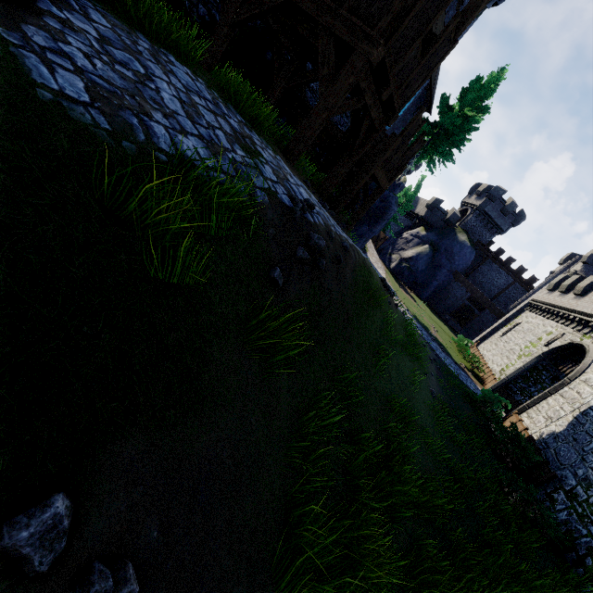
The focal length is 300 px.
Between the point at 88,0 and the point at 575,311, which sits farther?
the point at 575,311

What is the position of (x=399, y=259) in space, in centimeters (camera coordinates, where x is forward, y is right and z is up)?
(4094, 1426, 505)

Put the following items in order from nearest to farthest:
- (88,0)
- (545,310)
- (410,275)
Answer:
(88,0) < (545,310) < (410,275)

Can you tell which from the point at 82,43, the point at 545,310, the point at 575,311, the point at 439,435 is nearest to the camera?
the point at 82,43

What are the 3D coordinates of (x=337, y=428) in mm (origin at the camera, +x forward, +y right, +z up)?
(4359, 606, -1941)

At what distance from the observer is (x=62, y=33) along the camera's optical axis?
2.60 meters

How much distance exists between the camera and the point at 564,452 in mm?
12961

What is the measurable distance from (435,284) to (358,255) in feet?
127

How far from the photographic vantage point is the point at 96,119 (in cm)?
222

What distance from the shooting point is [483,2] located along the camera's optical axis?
7.82 meters

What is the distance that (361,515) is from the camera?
3.66m

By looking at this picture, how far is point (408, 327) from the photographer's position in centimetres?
1216

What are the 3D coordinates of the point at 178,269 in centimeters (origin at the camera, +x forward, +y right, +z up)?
(200, -79, 18)

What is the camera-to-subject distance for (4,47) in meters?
1.95

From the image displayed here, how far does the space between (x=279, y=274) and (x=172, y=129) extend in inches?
74.9

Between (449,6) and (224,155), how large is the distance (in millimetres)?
32165

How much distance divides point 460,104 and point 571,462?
1024 inches

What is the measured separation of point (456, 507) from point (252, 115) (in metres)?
9.78

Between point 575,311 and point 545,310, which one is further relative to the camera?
point 545,310

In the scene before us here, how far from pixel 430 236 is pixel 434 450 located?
130 feet

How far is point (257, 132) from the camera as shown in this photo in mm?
5637

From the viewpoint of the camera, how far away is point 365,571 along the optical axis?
3303 millimetres

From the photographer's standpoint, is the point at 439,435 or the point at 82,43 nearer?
the point at 82,43
